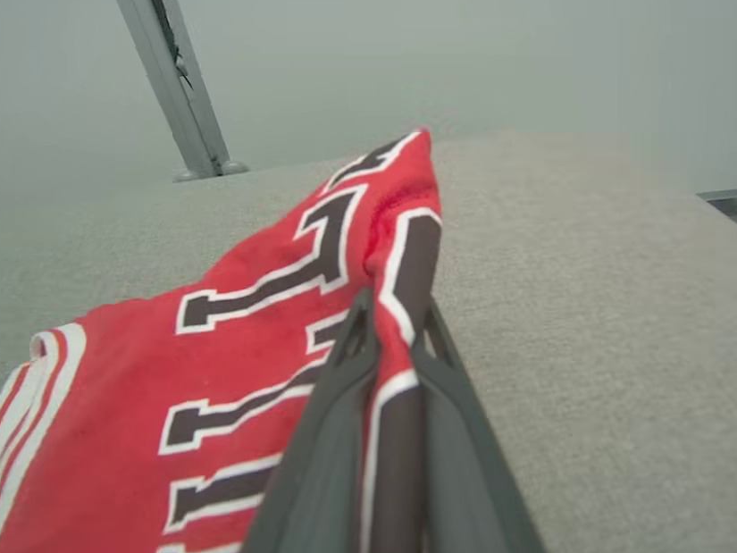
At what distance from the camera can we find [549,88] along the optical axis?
65.2 centimetres

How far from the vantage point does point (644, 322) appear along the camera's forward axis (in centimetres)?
19.4

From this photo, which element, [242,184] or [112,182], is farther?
[112,182]

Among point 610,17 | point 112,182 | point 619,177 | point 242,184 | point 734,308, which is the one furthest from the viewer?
point 112,182

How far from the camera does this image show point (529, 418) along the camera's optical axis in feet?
0.549

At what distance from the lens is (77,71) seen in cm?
58.3

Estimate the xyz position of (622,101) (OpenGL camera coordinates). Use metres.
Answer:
(0.404, 0.281, -0.668)

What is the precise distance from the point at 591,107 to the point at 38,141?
825 mm

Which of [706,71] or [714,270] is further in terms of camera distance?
[706,71]

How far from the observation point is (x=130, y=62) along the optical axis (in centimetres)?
58.3

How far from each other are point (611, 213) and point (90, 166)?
27.60 inches

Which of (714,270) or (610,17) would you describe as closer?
(714,270)

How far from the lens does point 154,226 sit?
303 millimetres

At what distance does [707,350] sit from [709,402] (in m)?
0.028

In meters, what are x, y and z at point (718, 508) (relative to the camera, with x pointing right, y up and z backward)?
(0.119, -0.079, -0.137)

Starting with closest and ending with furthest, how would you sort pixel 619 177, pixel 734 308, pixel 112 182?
pixel 734 308 < pixel 619 177 < pixel 112 182

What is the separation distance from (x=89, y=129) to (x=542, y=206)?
0.638 m

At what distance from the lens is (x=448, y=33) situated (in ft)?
1.963

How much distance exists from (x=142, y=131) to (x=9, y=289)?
0.445m

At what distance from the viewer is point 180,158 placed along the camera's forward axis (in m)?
0.673

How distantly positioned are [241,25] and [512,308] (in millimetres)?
557

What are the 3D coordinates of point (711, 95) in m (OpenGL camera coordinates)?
(0.564, 0.300, -0.670)

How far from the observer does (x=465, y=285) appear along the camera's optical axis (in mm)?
224
